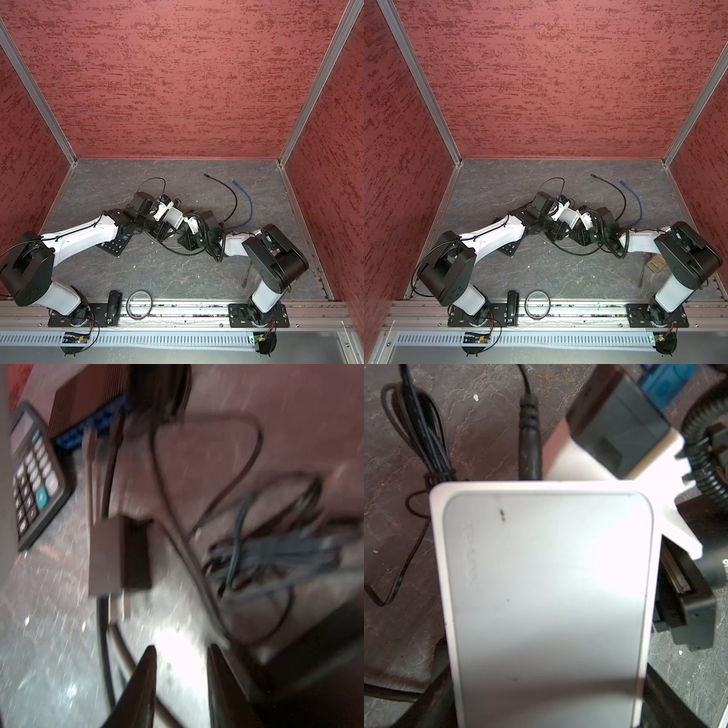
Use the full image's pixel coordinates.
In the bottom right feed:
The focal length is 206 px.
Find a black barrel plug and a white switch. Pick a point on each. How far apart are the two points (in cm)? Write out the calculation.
Black barrel plug: at (530, 442), depth ~ 6.6 cm
White switch: at (541, 585), depth ~ 6.5 cm
Difference in the image plane ~ 4.3 cm
Depth difference = 6.6 - 6.5 = 0.1 cm
Distance = sqrt(difference in the image plane**2 + depth difference**2) = sqrt(4.3**2 + 0.1**2) = 4.3 cm
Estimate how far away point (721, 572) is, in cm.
11.5
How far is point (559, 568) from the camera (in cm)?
6.4
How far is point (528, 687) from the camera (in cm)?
7.3
